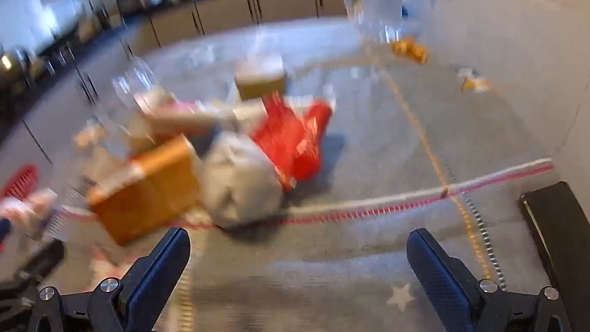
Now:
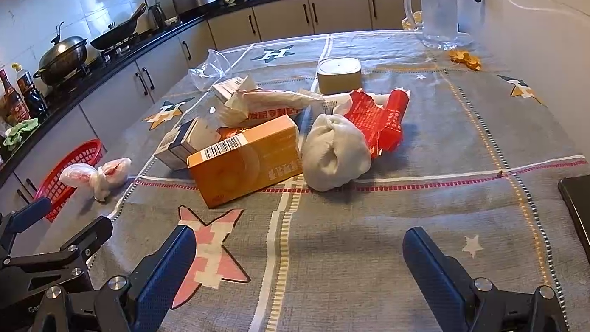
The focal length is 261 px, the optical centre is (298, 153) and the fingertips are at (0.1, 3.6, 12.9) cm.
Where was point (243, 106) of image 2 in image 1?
[146, 130]
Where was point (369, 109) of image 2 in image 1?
[285, 123]
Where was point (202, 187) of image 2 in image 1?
[108, 224]
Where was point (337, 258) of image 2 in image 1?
[241, 310]
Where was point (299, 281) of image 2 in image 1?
out of view
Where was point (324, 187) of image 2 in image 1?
[227, 225]
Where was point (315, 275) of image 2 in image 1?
[219, 329]
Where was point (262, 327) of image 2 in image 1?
out of view
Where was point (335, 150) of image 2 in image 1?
[233, 189]
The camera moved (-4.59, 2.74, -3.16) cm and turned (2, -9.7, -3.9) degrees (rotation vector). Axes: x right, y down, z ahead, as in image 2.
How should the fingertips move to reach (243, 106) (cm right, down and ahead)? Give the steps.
Match in image 1: (146, 130)
Lens distortion: too large to triangulate
Depth by eye ≈ 27.8 cm
Right of the camera ≈ -6.0 cm
Down from the camera ≈ -5.2 cm
From the fingertips = (right, down, depth) - fingertips = (-6.0, -5.2, 27.8) - (0.1, 3.6, 12.9) = (-6.1, -8.8, 14.9) cm
Is that point where the fingertips would close? no
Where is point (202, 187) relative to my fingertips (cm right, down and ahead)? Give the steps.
Match in image 1: (108, 224)
Lens distortion: too large to triangulate
Depth by eye ≈ 21.9 cm
Right of the camera ≈ -8.5 cm
Down from the camera ≈ 3.0 cm
From the fingertips = (right, down, depth) - fingertips = (-8.5, 3.0, 21.9) - (0.1, 3.6, 12.9) = (-8.6, -0.6, 9.0) cm
Is that point where the fingertips would close? no
